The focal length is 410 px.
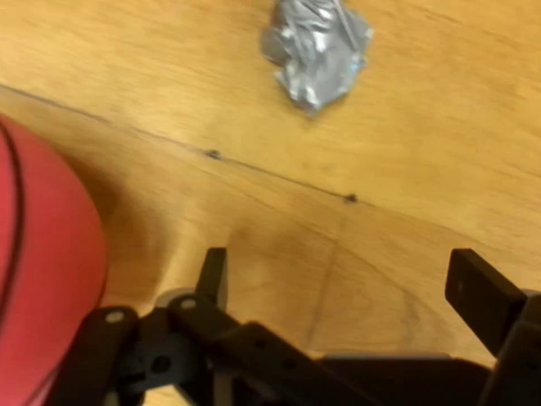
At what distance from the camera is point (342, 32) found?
0.569 feet

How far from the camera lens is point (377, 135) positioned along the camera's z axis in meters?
0.188

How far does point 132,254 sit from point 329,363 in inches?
4.40

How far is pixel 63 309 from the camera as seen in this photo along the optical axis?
0.115m

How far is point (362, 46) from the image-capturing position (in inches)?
7.00

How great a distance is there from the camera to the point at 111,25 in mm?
172

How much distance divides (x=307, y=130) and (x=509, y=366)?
0.401 feet

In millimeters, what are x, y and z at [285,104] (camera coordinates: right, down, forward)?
(7, -43, 182)

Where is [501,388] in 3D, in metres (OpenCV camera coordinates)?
(0.042, 0.034, 0.077)

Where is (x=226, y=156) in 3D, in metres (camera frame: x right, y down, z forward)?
(-0.019, -0.020, 0.180)

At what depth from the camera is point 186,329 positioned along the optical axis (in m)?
0.104

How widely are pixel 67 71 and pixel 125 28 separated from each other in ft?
0.100

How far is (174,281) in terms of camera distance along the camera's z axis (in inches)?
7.11

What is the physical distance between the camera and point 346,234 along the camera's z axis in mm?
188

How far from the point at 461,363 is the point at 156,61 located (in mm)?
156

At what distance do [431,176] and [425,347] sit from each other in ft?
0.262

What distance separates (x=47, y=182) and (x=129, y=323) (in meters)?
0.048

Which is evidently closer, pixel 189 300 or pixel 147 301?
pixel 189 300

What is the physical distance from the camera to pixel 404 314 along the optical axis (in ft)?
0.636

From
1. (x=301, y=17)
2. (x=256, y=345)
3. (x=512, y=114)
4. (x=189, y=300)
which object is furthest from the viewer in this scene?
(x=512, y=114)

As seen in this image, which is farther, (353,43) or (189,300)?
(353,43)

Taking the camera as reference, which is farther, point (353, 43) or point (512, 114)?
point (512, 114)

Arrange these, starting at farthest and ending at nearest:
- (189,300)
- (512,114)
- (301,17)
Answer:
(512,114) → (301,17) → (189,300)
